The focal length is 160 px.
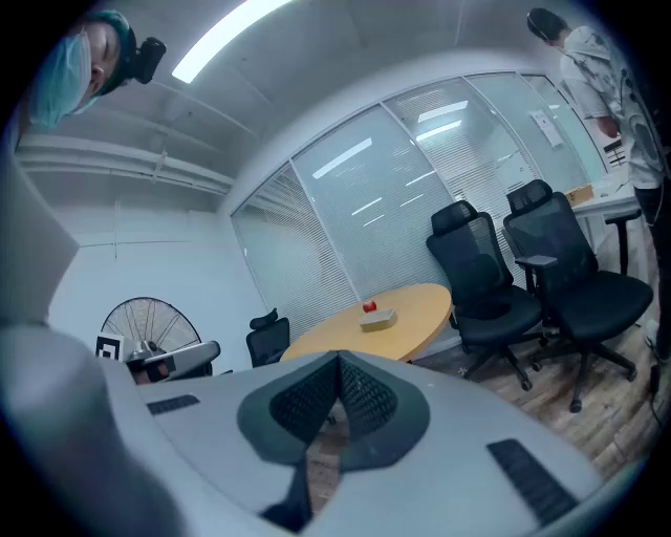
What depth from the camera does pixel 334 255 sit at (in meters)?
1.492

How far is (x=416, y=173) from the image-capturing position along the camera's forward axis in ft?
3.838

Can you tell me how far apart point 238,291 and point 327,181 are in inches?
63.29

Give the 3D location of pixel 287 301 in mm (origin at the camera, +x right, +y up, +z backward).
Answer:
(-556, -368, -1739)

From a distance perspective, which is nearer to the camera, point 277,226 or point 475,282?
point 475,282

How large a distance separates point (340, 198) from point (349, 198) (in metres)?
0.091

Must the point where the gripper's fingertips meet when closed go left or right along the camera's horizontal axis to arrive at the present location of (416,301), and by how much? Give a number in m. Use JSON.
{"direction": "right", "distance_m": 0.428}

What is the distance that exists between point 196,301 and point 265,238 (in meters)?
1.034

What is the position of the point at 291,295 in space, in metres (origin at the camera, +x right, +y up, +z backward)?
(-0.496, -0.289, -1.709)

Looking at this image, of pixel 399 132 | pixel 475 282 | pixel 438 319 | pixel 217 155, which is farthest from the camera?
pixel 217 155

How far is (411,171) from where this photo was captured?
118.2cm

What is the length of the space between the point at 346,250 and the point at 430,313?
0.989 metres

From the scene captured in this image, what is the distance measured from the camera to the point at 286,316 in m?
1.770

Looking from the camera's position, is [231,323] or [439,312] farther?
[231,323]

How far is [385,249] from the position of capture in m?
1.343

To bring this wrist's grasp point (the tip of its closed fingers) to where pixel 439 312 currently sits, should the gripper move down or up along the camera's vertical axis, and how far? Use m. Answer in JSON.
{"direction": "down", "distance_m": 0.113}

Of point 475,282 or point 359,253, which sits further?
point 359,253

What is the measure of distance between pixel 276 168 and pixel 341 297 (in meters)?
1.597

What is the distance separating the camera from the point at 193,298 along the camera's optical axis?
1.316 metres

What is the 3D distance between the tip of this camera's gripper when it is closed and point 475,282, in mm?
1328

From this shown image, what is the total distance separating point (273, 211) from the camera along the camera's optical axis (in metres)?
1.671

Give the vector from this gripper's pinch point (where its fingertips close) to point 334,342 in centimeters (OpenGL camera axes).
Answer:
(-0.2, -31.8, -65.4)

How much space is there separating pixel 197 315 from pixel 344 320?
1.494 m

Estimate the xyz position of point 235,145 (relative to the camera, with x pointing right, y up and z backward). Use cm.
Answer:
(-148.3, 181.6, -173.1)

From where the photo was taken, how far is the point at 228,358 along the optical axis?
4.279 feet

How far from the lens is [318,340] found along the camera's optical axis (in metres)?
0.902

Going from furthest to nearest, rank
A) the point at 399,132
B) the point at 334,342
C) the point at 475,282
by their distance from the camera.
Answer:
1. the point at 399,132
2. the point at 475,282
3. the point at 334,342
